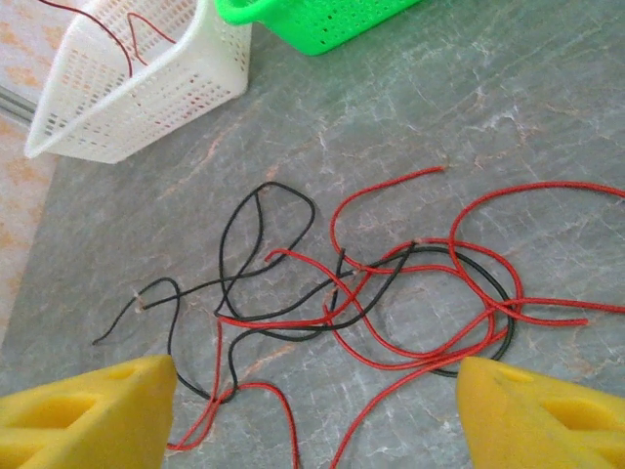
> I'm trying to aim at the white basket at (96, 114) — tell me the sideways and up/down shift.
left by 24.0 cm; up by 0.6 cm
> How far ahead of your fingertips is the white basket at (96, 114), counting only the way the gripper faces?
35.7 cm
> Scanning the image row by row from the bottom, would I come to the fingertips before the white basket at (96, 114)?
yes
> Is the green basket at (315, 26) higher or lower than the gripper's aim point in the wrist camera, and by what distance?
up by 8.8 cm
